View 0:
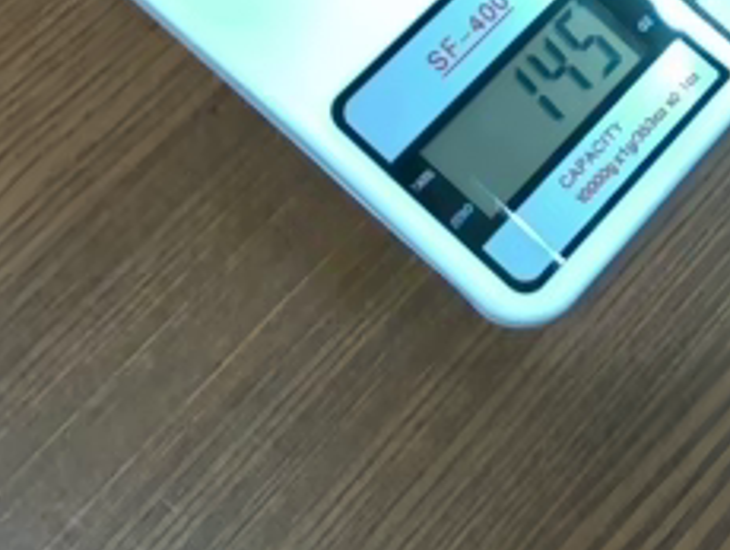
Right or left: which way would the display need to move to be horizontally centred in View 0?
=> Left
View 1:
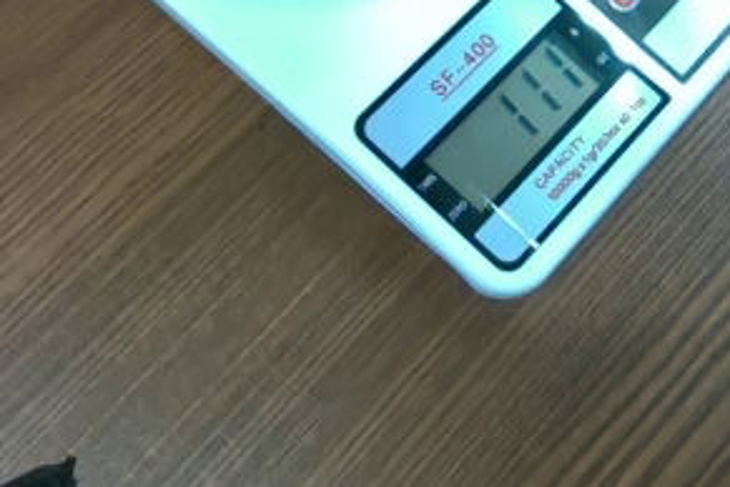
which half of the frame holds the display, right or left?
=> Right
